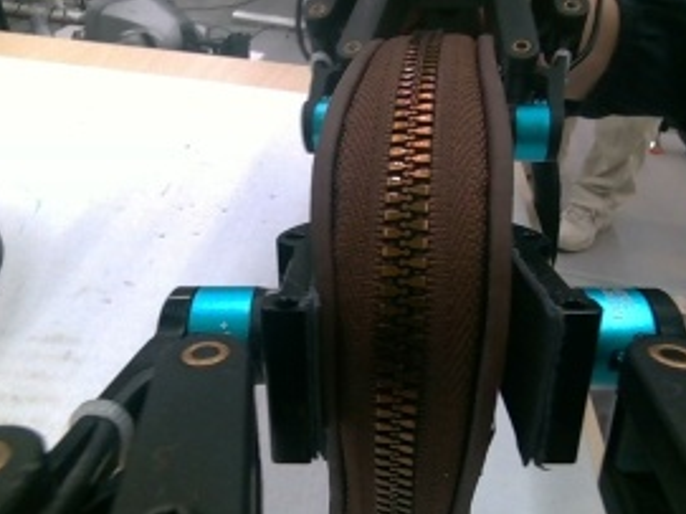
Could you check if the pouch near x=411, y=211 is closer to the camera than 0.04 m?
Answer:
no
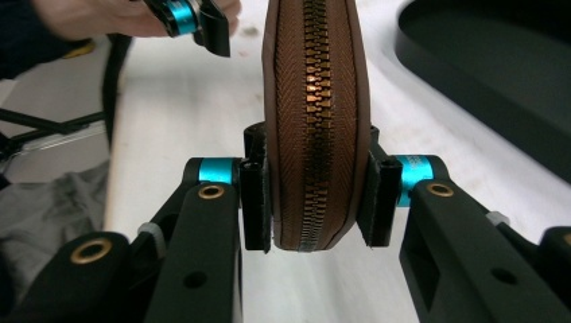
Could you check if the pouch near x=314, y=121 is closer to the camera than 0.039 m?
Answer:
no
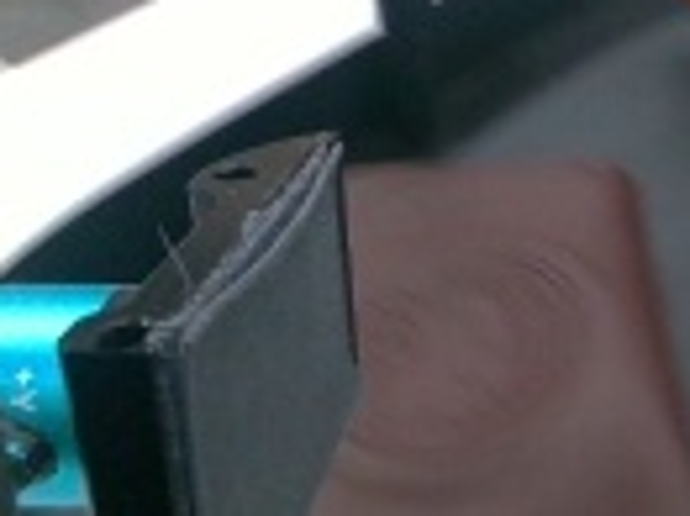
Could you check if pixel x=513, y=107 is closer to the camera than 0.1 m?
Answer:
no
